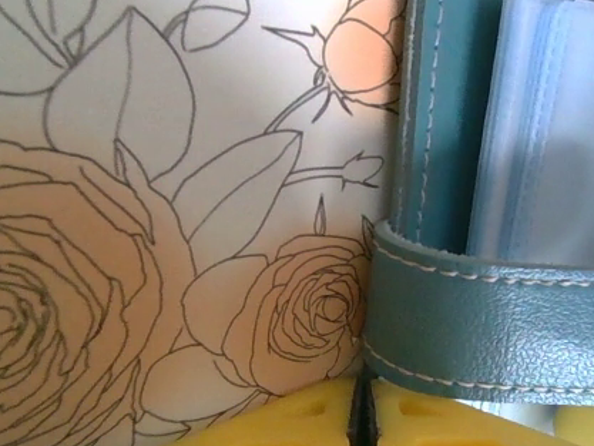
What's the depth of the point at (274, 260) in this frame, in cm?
7.7
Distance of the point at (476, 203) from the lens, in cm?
8.3
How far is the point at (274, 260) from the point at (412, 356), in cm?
2.4
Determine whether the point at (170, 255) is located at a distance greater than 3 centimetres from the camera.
Yes.
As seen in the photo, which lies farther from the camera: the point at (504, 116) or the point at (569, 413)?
point at (569, 413)
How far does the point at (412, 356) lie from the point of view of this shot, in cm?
7.8
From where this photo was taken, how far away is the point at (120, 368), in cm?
6.9
